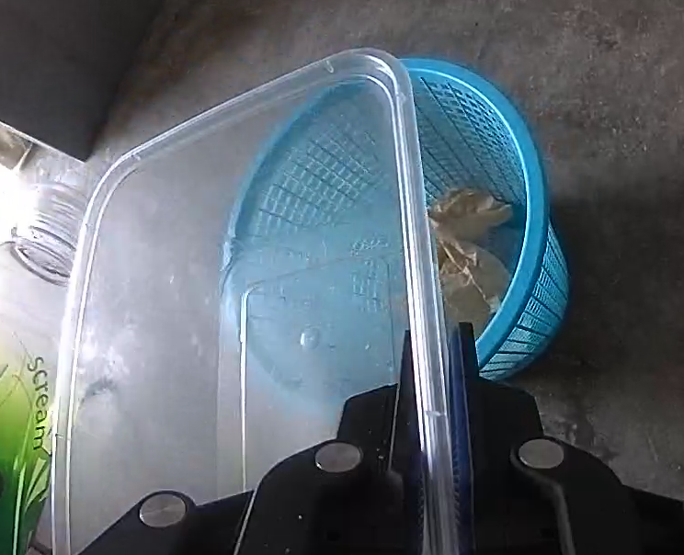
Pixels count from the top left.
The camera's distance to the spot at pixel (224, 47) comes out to 91.6 centimeters.
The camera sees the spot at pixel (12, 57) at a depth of 93.5 centimeters.
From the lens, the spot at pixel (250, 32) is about 88.2 centimeters away.
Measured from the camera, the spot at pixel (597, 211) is 48.5 centimeters away.
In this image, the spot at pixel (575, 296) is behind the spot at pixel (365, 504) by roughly 40.1 centimeters.
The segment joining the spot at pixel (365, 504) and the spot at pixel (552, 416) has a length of 43.8 centimeters.
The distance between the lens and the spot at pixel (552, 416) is 46.8 centimeters.
